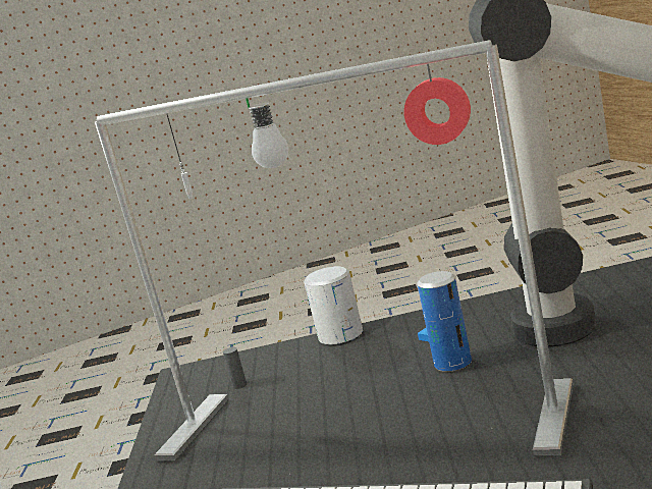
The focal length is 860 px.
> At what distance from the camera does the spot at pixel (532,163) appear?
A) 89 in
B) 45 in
B) 45 in
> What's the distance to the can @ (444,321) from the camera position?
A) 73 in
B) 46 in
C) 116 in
B) 46 in
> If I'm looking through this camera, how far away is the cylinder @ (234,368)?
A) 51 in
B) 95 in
A) 51 in
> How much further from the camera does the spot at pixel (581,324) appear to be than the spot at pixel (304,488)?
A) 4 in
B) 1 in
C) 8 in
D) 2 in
C) 8 in
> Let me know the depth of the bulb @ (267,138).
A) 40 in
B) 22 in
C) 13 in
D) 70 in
A) 40 in
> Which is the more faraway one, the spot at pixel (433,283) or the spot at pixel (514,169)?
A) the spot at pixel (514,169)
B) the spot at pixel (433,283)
B) the spot at pixel (433,283)
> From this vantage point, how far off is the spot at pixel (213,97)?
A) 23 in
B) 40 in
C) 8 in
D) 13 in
B) 40 in
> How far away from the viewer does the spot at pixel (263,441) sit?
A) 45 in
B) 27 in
A) 45 in
